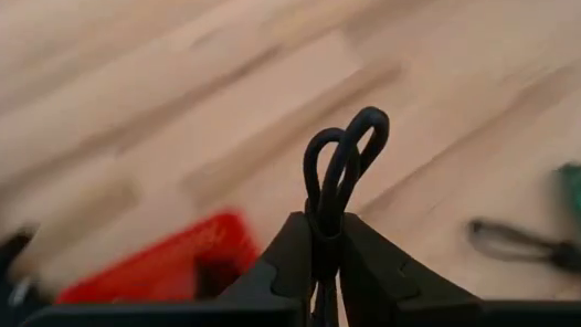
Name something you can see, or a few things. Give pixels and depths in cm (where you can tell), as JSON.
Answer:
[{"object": "red basket", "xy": [159, 272], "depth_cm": 22.4}, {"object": "black cable", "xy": [345, 159]}]

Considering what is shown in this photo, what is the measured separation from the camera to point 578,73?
30.8 centimetres

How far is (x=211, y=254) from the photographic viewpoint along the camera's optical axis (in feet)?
0.732

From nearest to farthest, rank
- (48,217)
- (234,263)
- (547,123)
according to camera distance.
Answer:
(234,263)
(48,217)
(547,123)

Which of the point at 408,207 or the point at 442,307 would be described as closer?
the point at 442,307

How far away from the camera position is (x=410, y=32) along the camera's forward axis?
1.000ft

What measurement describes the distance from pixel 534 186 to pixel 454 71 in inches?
4.47

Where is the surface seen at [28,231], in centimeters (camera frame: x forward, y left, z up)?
(25.2, 18.6, -4.8)

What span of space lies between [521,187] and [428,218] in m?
0.084

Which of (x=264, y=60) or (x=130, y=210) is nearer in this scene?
(x=130, y=210)

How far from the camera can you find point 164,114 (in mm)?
276

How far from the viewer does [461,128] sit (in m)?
0.290

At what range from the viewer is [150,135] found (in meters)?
0.272

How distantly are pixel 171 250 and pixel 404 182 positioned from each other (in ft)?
0.580

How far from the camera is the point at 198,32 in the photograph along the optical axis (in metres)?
0.292

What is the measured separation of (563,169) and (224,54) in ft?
0.934

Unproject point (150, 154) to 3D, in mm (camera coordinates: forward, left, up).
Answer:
(269, 105, 7)

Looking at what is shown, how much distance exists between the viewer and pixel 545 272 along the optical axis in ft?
0.886
